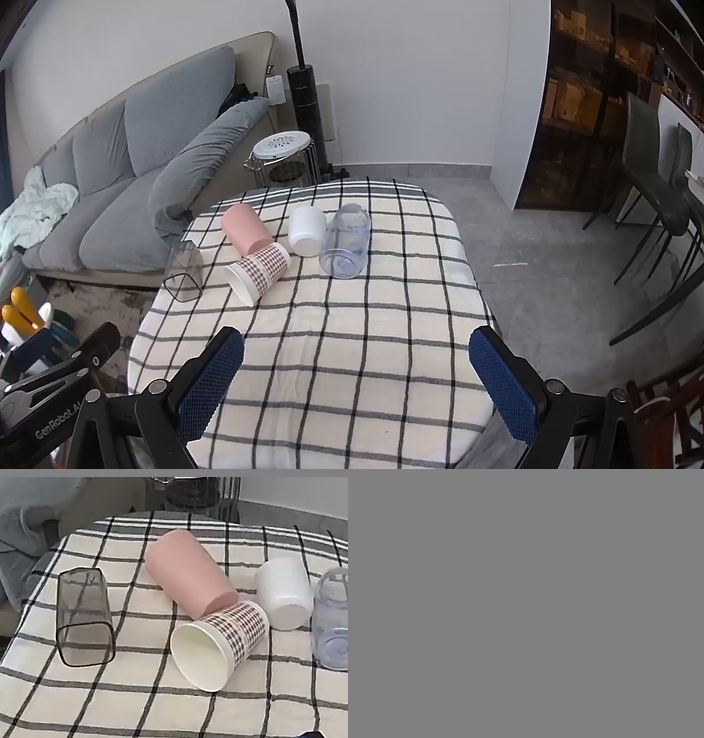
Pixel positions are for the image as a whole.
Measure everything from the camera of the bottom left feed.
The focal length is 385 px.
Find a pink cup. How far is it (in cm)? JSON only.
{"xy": [189, 572], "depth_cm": 42.9}
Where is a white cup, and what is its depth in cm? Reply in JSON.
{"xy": [286, 591], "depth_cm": 40.7}
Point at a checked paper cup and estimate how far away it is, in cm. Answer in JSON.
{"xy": [220, 642], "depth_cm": 35.1}
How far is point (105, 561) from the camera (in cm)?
54.3
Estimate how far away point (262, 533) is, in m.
0.58
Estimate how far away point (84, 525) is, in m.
0.67
